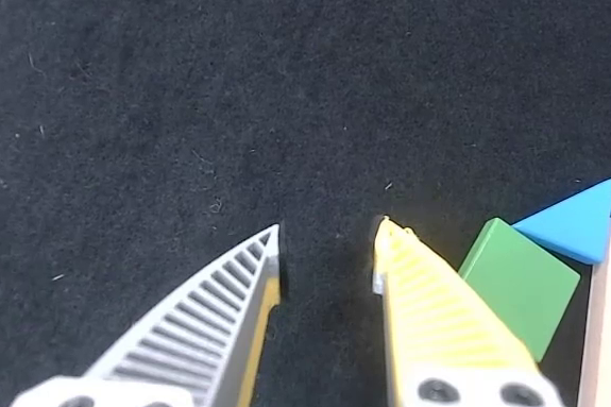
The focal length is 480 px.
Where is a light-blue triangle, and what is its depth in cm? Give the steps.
Pixel: (572, 221)
Edge pixels: (562, 200), (593, 264)
Span in the image = sqrt((593 - 562)^2 + (264 - 200)^2) = 71 px
True span: about 2.5 cm
Depth = focal length * true span / span in the image = 480 * 2.5 / 71 = 16.9 cm
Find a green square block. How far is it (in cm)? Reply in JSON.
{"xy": [519, 280], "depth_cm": 16.2}
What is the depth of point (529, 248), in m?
0.166
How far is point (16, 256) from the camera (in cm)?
15.6
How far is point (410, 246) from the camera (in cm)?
12.6
